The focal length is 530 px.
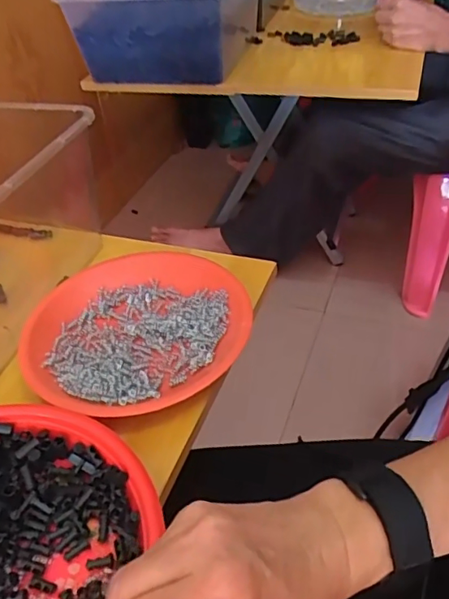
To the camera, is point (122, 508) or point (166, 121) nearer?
point (122, 508)

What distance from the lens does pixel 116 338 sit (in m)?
0.470

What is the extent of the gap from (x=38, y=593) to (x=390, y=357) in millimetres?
935

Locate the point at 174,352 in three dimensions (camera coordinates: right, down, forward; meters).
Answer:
(-0.043, 0.046, 0.453)

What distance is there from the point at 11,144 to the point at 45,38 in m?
0.289

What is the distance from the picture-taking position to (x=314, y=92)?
2.844ft

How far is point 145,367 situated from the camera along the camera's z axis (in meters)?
0.442

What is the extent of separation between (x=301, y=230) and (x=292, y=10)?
47.6 cm

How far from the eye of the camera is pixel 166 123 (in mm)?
1741

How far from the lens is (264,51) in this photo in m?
1.072

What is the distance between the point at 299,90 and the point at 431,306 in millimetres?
549

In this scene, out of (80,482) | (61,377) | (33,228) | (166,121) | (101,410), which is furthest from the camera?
(166,121)

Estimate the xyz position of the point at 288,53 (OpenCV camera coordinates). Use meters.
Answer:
(0.128, -0.488, 1.072)

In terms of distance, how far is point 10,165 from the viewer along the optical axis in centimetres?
103.7

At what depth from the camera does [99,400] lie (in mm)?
403

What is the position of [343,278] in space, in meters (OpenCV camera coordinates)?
(0.286, -0.049, 1.263)

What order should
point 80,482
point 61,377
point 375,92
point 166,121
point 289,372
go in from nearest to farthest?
1. point 80,482
2. point 61,377
3. point 375,92
4. point 289,372
5. point 166,121

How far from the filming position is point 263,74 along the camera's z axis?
109.7cm

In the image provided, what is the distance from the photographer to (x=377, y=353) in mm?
1131

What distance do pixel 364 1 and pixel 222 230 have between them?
663mm

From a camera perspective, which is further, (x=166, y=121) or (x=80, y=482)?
(x=166, y=121)

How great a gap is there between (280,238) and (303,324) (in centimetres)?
23.4

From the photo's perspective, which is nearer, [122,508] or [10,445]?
[122,508]
